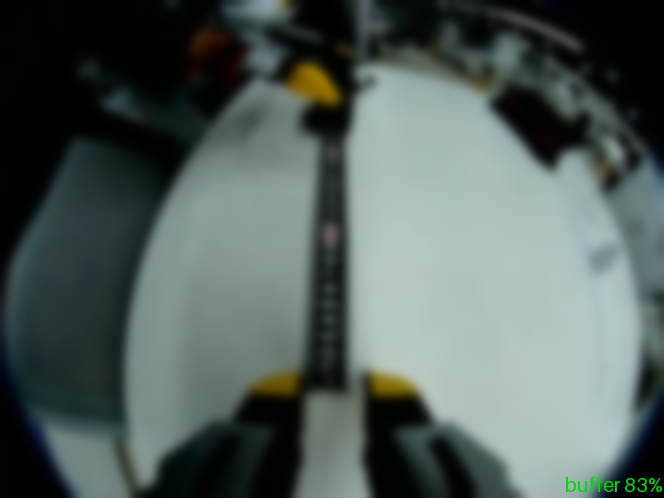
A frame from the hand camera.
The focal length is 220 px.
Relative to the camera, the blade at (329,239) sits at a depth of 15 centimeters.
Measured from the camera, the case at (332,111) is 20 centimeters away.
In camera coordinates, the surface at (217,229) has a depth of 17 centimeters.
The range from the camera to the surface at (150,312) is 14 centimeters.
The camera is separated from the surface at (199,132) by 24 centimeters.
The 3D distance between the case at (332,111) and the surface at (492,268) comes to 23 centimeters.
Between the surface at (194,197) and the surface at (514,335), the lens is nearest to the surface at (514,335).
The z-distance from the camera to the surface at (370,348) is 13 centimeters.
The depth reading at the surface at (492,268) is 16 centimeters.
